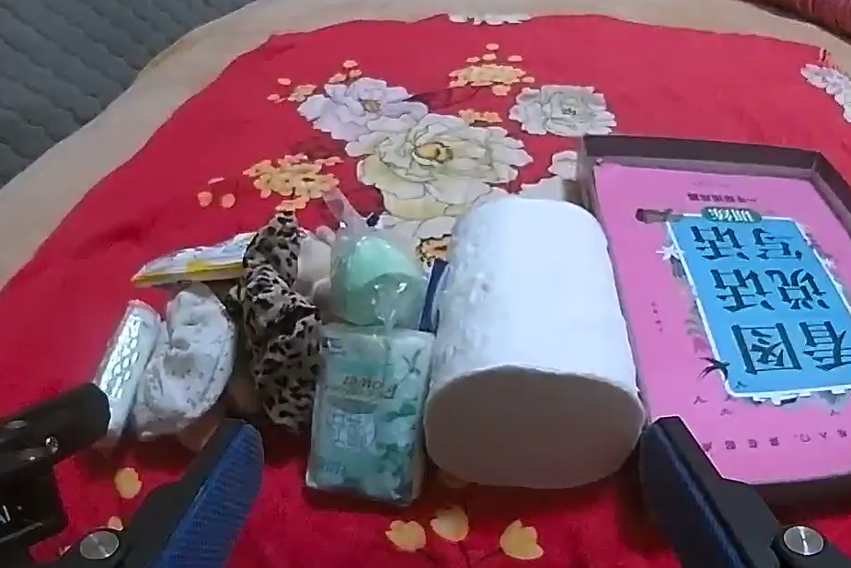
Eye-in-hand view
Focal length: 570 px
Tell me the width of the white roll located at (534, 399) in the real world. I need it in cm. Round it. The white roll located at (534, 399): about 8 cm.
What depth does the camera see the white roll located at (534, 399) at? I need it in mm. Around 214 mm.
